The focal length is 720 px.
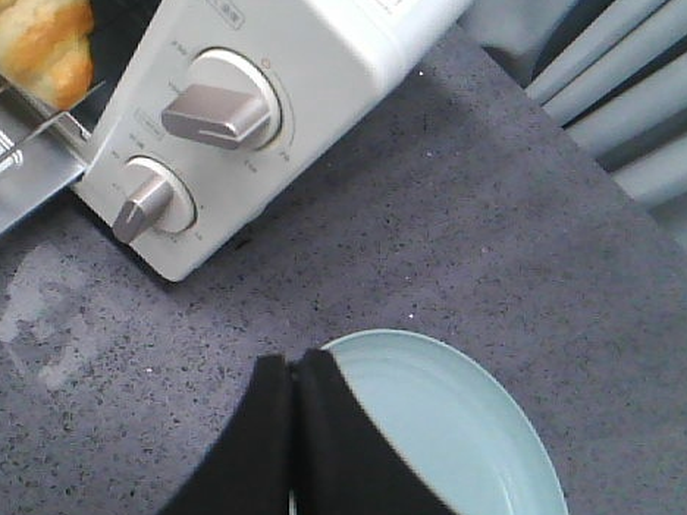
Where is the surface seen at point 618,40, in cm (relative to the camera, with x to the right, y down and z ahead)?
(20.8, -16.5, 55.3)

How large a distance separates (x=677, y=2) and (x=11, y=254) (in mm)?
465

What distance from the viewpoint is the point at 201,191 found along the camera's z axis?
0.273 meters

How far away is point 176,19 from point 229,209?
0.249 feet

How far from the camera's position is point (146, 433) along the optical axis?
335 millimetres

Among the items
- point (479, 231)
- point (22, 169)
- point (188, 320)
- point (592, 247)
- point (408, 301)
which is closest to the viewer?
point (22, 169)

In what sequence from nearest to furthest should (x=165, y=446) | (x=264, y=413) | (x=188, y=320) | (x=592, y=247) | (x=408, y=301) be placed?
(x=264, y=413)
(x=165, y=446)
(x=188, y=320)
(x=408, y=301)
(x=592, y=247)

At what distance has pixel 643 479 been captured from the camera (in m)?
0.514

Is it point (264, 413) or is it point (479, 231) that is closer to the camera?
point (264, 413)

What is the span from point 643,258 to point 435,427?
11.56 inches

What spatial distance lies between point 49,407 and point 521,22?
18.34 inches

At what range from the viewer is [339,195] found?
460 millimetres

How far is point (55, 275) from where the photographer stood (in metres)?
0.336

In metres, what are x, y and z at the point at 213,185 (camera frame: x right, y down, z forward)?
(-0.049, -0.027, 0.267)

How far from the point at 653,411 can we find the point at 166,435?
373 millimetres

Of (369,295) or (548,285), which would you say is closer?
(369,295)

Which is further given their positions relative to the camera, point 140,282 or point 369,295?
point 369,295

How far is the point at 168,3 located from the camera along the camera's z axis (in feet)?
0.753

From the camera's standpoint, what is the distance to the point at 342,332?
0.420m

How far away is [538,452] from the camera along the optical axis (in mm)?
431

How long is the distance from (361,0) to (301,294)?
0.235 meters

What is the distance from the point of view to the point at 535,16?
58.0 centimetres

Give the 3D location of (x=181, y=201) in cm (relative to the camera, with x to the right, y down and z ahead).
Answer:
(-6.4, -2.2, 28.1)
